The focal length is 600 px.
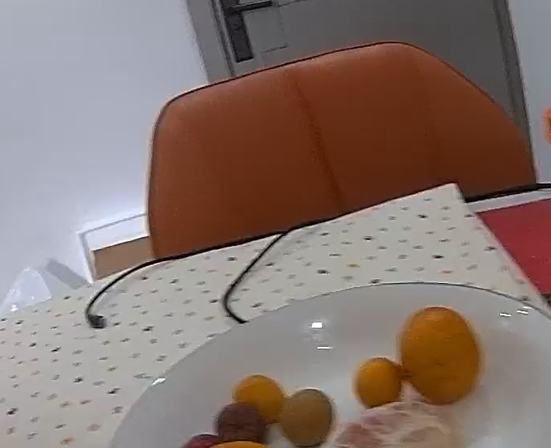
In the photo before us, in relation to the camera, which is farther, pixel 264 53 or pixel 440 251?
pixel 264 53

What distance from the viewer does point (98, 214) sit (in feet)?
6.108

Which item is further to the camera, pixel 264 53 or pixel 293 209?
pixel 264 53

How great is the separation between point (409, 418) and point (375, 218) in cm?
32.6

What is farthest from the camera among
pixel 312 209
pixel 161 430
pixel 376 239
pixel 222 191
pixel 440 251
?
pixel 312 209

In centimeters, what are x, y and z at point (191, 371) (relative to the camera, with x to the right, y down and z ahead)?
(-4.4, 7.6, 30.7)

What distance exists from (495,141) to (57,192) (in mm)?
1475

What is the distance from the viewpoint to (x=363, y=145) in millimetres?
756

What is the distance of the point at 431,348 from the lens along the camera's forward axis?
258 mm

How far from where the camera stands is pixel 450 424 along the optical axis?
0.240 meters

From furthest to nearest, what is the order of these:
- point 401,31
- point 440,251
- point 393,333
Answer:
point 401,31, point 440,251, point 393,333

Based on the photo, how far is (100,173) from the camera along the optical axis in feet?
5.988

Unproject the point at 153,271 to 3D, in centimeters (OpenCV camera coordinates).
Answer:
(-12.1, 4.4, 59.1)

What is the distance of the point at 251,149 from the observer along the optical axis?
0.718m

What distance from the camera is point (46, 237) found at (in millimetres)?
1881

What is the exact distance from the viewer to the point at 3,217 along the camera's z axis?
1.864 m

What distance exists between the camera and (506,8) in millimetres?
1624

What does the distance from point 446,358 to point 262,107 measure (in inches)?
21.12

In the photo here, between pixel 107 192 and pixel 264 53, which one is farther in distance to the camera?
pixel 107 192

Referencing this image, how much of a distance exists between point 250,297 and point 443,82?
0.434 meters

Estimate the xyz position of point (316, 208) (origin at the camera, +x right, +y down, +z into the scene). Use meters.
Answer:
(0.049, -0.020, 0.740)

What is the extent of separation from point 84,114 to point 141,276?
133.1cm

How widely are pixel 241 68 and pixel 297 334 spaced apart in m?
1.480
